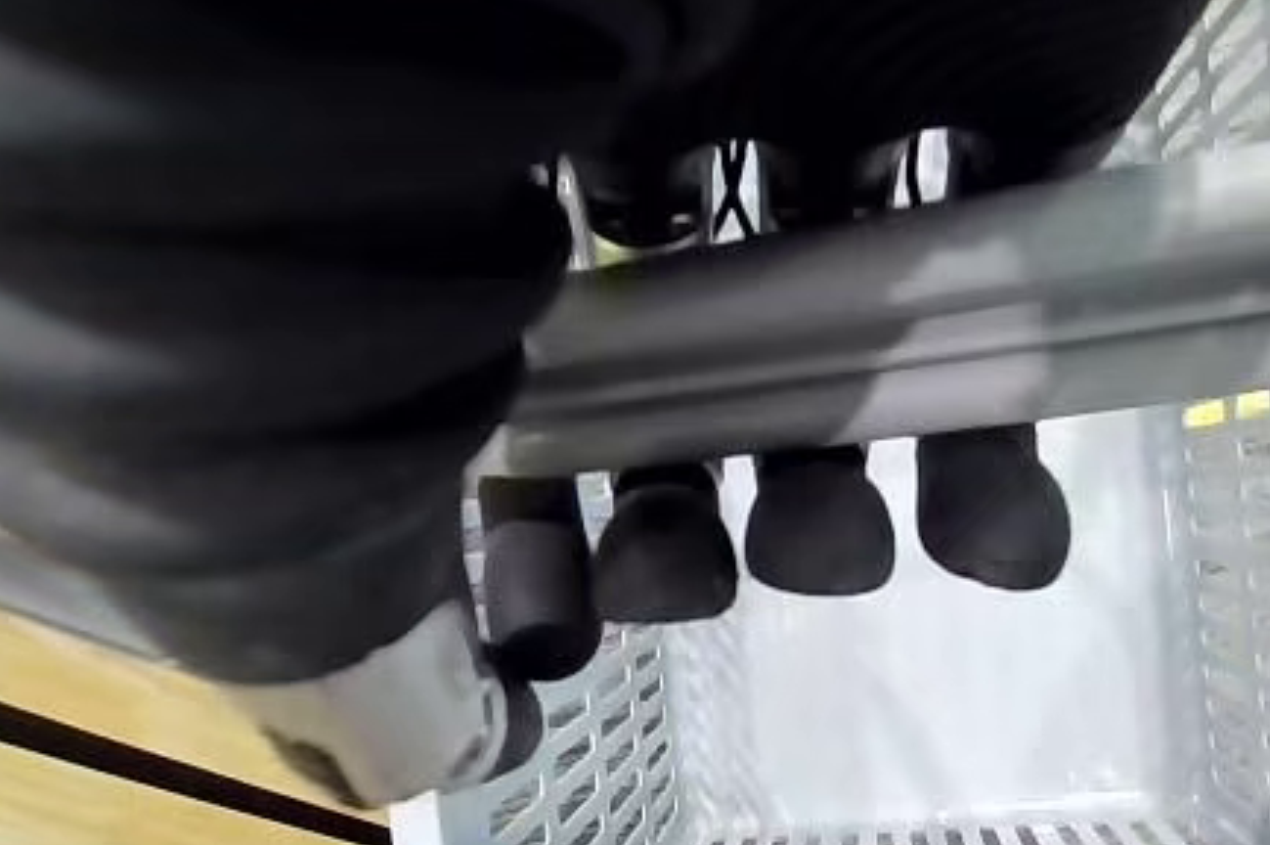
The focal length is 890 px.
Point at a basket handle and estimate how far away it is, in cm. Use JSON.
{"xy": [1136, 283], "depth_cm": 7.9}
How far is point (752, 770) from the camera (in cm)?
37.5
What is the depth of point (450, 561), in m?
0.08
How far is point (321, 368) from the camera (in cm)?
5.2
